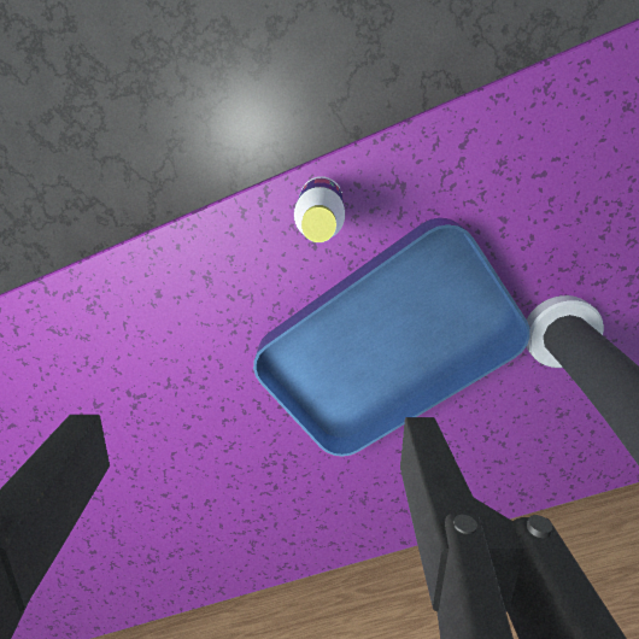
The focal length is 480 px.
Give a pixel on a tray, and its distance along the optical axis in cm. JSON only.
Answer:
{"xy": [392, 339], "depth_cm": 60.5}

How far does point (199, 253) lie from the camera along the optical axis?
57.0 cm

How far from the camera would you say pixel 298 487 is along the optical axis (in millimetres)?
705

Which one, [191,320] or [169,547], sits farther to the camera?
[169,547]

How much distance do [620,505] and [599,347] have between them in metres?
0.521

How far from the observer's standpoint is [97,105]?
1.161 metres

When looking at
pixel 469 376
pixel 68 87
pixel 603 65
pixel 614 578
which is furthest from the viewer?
pixel 68 87

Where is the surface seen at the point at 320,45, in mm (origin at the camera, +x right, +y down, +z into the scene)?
(1, -627, 1101)

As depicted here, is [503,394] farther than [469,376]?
Yes

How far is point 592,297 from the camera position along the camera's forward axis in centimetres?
58.1

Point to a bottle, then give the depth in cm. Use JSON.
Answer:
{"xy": [320, 209], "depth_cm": 40.6}

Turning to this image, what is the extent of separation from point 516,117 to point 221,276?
1.217 ft

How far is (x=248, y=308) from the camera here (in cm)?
59.5

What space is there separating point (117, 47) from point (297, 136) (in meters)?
0.451

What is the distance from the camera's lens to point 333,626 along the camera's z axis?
85.7cm

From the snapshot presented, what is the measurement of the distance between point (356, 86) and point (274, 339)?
0.815 m

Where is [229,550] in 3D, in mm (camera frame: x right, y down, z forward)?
(-141, 362, 757)

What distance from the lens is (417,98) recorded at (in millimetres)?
1140

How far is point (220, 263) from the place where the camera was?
574 millimetres
